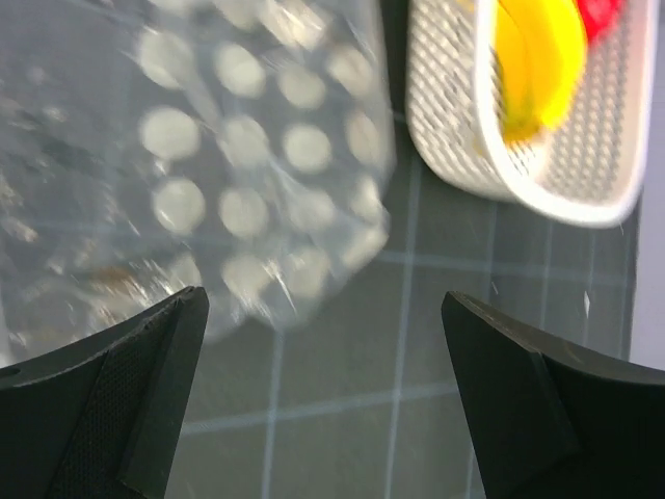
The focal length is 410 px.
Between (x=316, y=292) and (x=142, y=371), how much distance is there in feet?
0.591

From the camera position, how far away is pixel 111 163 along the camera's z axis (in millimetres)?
205

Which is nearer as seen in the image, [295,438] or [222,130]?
[222,130]

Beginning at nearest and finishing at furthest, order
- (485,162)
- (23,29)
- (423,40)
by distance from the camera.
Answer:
(23,29) → (485,162) → (423,40)

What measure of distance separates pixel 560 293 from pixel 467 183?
0.236m

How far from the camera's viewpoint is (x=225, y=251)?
0.240m

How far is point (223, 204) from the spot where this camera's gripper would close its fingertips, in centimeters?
11.7

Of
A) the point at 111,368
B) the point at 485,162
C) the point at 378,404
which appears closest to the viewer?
the point at 111,368

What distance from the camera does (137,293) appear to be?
0.701 feet

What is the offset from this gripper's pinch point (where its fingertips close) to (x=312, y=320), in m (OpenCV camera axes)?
(-0.011, 0.028, 0.126)

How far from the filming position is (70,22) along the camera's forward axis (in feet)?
0.634

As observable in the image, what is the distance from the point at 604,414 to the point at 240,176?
21.7 centimetres

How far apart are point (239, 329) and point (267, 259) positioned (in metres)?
0.046

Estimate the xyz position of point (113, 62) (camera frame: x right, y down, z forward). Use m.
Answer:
(-0.111, -0.095, 0.204)

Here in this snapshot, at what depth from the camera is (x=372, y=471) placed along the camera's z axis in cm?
30.9

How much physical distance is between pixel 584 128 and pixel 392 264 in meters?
0.238

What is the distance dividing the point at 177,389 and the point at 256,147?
0.165 metres

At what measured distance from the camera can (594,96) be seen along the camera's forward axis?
374 millimetres

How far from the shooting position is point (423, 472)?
1.118 ft

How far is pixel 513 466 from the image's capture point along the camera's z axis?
0.095m

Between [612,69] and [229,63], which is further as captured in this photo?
[612,69]

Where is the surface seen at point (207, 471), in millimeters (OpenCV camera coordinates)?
(-74, 129, 237)

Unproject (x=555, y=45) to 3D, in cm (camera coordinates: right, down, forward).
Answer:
(17.3, -16.1, 31.4)

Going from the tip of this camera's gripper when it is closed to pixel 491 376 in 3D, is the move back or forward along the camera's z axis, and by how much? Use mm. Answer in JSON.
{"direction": "back", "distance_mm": 43}

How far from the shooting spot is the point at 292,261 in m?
0.265

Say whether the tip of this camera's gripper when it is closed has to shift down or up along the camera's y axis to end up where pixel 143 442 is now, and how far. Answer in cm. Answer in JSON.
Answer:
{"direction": "down", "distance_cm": 2.8}
